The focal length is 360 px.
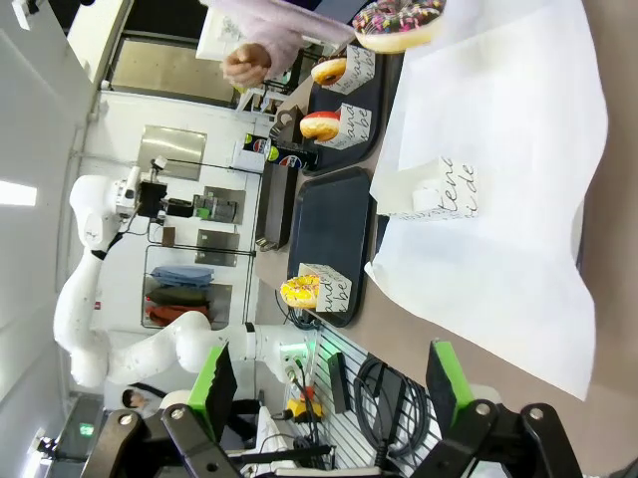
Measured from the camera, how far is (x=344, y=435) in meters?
0.765

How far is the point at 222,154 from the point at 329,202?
10.034ft

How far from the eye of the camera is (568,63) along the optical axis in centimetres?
21.8

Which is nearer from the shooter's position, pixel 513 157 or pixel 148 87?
pixel 513 157

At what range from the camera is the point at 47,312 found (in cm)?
261.6

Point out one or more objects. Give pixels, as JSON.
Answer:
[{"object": "chocolate-sprinkle donut", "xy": [399, 19]}]

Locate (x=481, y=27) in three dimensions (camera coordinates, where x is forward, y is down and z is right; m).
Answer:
(0.311, -0.241, 0.182)

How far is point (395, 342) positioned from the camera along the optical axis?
17.53 inches

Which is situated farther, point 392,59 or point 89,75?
point 89,75

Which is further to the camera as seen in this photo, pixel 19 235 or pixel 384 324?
pixel 19 235

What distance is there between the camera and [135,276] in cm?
325.0

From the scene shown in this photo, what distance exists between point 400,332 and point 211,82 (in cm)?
360.8

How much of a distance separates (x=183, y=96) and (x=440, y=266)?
361.1cm

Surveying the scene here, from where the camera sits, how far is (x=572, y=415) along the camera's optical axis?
0.212 meters

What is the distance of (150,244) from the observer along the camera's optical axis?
324.3 centimetres

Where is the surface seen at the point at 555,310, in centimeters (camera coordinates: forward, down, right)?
(23.5, 4.6, 18.6)

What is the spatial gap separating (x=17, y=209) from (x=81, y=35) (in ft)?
6.280

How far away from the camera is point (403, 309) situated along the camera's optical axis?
0.432m
